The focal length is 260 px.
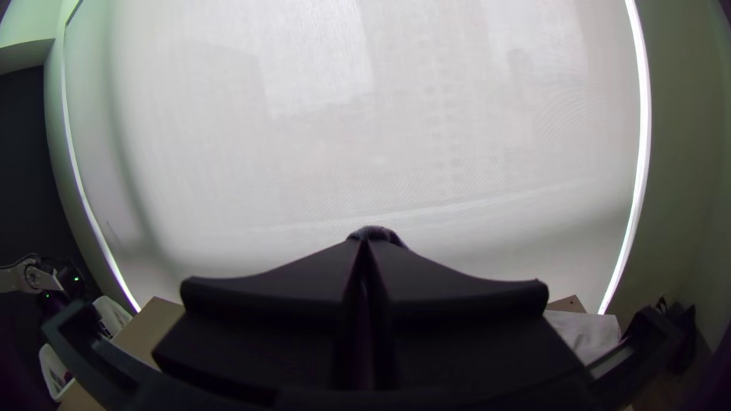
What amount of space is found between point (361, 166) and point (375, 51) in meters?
0.190

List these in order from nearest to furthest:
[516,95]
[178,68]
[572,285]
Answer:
[516,95], [178,68], [572,285]

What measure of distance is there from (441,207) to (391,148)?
137mm

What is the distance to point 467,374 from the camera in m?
0.028

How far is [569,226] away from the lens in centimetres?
42.6

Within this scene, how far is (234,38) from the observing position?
1.284 ft

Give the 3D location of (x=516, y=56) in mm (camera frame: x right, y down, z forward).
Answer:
(253, -198, 354)

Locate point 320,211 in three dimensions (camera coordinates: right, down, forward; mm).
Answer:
(-82, 69, 470)

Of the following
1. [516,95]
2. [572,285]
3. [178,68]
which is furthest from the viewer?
[572,285]

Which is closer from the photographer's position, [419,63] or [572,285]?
[419,63]

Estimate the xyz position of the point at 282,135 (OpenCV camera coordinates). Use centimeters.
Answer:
(-14.4, -6.7, 43.6)

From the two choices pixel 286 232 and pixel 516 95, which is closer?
pixel 516 95

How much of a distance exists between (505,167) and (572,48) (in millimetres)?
277

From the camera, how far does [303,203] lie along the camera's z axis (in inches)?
18.44

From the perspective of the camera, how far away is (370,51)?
1.250 feet

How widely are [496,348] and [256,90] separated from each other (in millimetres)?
475

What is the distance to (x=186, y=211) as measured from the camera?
1.691ft

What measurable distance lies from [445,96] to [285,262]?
447 mm

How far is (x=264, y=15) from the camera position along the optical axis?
375mm

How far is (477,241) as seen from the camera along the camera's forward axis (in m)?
0.455

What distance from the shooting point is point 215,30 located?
38.8cm

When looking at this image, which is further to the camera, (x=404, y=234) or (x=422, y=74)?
(x=404, y=234)

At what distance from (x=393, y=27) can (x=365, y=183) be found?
26.2 centimetres
